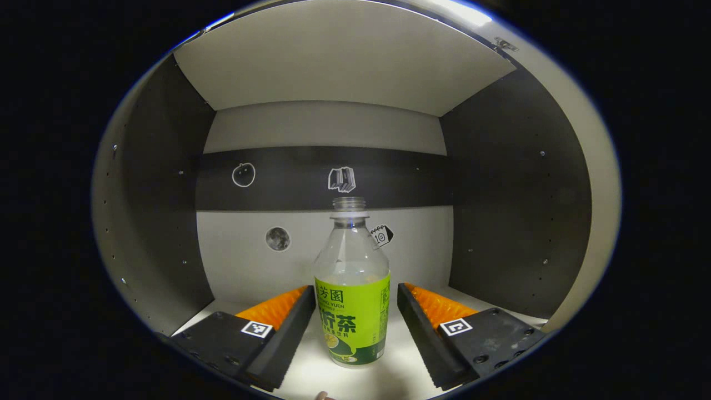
- Compute the depth of the spot at pixel <505, 213> in camera coordinates. Tell me briefly.
- Somewhere near 0.201 meters.
- checking depth order, the spot at pixel <303, 150> or the spot at pixel <372, 257> nearer the camera? Answer in a sentence.
- It looks like the spot at pixel <372, 257> is nearer.
- What's the camera's distance to the spot at pixel <302, 173>? Tell me briefly.
- 0.268 meters, roughly.
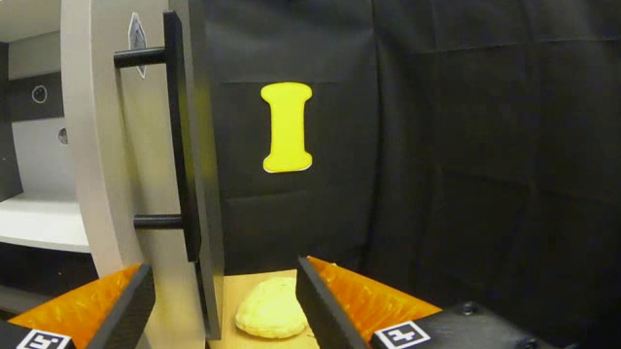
- Compute the depth of the spot at pixel <19, 101> in camera coordinates. Tell me briefly.
- Somewhere near 0.449 meters.
- checking depth order, the spot at pixel <441, 28> or the spot at pixel <26, 8> nearer the camera? Answer in a sentence.
- It looks like the spot at pixel <26, 8> is nearer.
- What's the camera's distance to the spot at pixel <290, 132>? Tell me briefly.
- 0.912 meters, roughly.
